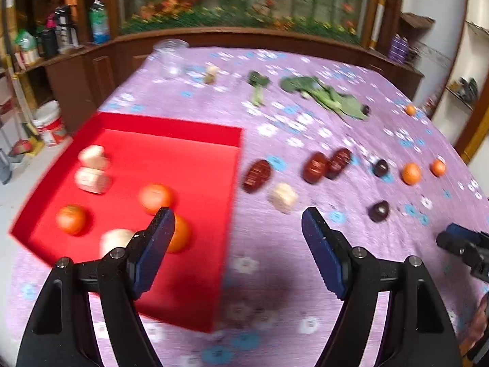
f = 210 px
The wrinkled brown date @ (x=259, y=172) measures 2 centimeters across.
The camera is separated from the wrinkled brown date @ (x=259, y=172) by 24 centimeters.
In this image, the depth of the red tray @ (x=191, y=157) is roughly 27 centimeters.
